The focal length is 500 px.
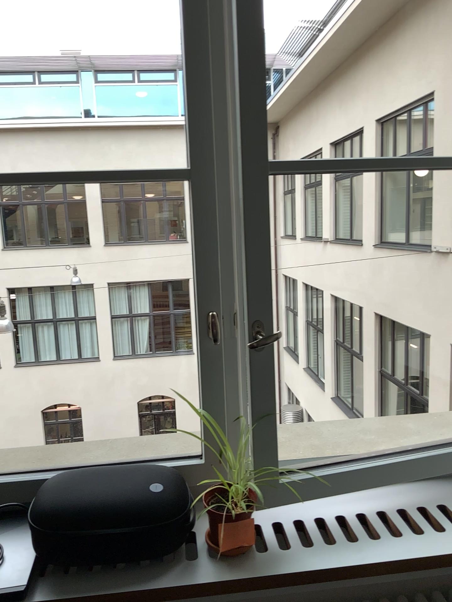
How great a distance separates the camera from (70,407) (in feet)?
7.97

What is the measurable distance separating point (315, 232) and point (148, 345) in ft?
4.87

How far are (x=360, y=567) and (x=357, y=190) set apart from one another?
2.43 metres

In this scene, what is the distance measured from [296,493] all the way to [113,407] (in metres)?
1.63

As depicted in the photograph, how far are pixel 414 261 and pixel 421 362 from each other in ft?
1.41

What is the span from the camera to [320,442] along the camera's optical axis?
1.49 metres

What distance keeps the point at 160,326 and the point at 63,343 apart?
1.29m

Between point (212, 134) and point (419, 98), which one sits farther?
point (419, 98)

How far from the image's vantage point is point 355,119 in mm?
2977

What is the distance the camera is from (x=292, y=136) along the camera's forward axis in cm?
362

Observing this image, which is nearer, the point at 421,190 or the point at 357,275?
the point at 421,190

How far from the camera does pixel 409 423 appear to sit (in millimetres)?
1644

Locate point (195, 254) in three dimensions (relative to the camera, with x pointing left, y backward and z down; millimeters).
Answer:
(68, -1147, -93)

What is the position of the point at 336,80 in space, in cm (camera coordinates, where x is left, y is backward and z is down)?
(-71, -317, -136)

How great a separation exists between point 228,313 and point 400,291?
4.25 feet

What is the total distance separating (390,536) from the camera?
1.09 meters

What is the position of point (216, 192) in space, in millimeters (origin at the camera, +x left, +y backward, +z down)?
(19, -1154, -235)

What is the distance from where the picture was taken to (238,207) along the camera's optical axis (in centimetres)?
112

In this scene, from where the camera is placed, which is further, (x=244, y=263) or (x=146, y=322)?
(x=146, y=322)

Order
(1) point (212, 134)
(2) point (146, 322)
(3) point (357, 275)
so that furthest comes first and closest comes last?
1. (3) point (357, 275)
2. (2) point (146, 322)
3. (1) point (212, 134)

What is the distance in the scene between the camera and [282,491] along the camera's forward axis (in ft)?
3.77

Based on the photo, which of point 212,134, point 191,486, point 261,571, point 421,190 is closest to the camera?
point 261,571

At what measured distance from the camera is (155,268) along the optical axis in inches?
92.9
